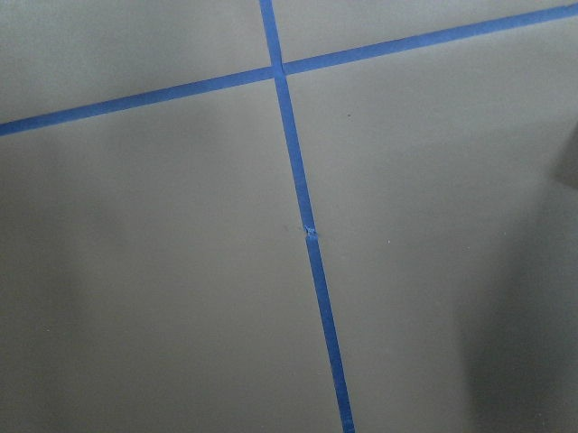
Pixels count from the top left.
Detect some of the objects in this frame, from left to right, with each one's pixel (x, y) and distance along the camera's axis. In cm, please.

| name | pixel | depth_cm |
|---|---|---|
| blue tape | [179, 91] | 35.3 |
| blue tape | [285, 105] | 34.9 |
| blue tape | [440, 37] | 33.8 |

